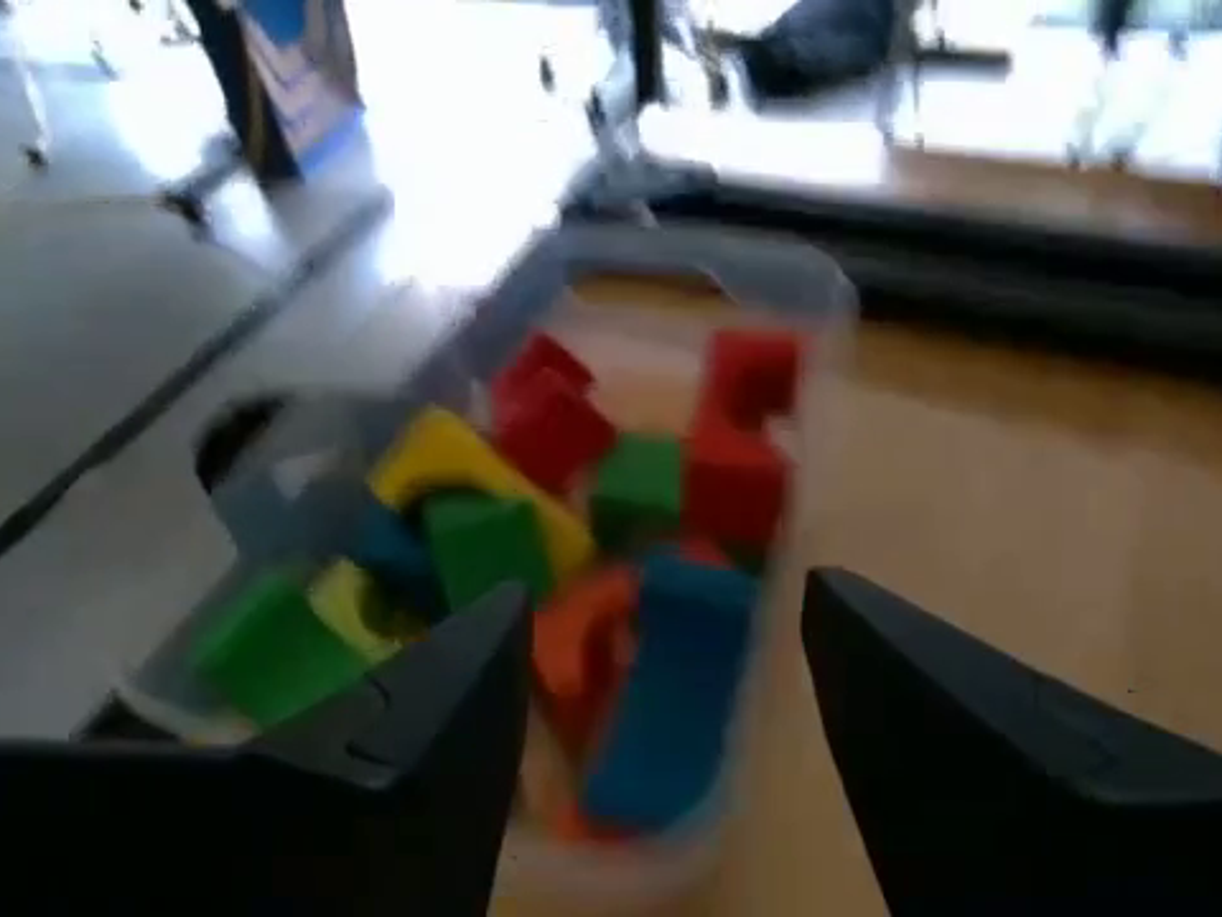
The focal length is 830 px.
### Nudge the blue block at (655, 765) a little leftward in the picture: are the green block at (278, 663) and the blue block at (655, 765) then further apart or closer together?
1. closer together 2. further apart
1

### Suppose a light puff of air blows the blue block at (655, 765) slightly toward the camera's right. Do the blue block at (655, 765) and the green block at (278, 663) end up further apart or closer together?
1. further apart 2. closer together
1

